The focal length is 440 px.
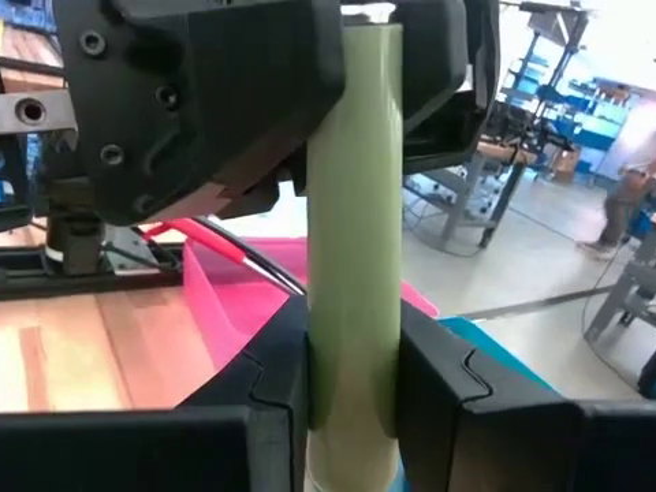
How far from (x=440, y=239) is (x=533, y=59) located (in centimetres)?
222.3

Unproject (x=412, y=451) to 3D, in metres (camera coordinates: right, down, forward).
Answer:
(0.015, 0.037, 0.080)

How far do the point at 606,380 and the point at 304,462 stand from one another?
2710 millimetres

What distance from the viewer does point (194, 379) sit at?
0.403 m

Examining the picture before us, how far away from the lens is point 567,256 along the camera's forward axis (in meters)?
4.027

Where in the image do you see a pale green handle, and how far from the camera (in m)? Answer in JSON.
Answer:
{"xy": [353, 179], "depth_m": 0.071}

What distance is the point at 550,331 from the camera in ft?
8.569

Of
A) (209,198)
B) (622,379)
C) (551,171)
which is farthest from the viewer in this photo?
(551,171)

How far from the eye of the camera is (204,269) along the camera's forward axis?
533mm

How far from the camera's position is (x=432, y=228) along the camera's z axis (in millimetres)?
3546

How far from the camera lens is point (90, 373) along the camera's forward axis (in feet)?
1.218

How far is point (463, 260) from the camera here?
10.550 feet

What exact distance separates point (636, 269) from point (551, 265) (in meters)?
1.125

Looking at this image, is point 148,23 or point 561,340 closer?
point 148,23

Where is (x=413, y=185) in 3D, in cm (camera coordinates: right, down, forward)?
(70.7, -50.8, 374.7)

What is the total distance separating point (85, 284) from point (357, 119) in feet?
1.551

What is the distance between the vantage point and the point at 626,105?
195.50 inches

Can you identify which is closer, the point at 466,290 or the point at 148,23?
the point at 148,23
